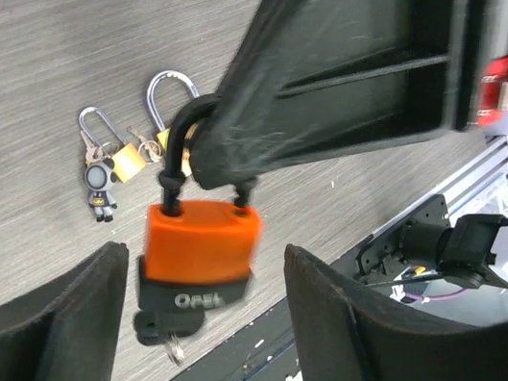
**Side offset from my fingertips to the small brass padlock at (128,159) in centimetres?**
The side-to-side move that centers the gripper on the small brass padlock at (128,159) is 7.6 centimeters to the left.

**How far does the TCP still need to travel forward to reach the level of the small brass padlock at (128,159) in centimetres?**
The approach depth from the fingertips to the small brass padlock at (128,159) is about 17.6 centimeters.

